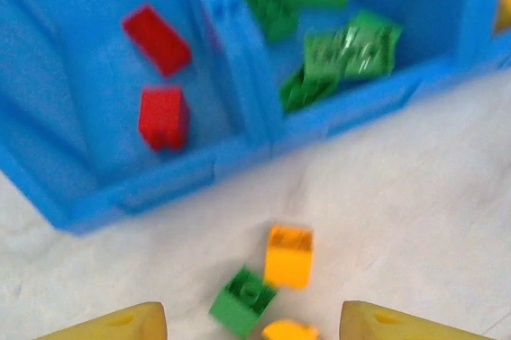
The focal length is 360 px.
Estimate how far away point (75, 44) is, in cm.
33.7
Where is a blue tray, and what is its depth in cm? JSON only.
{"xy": [59, 76], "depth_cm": 30.8}
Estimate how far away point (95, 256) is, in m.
0.276
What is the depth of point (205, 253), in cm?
27.1
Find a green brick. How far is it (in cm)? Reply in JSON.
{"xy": [242, 300], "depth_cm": 24.0}
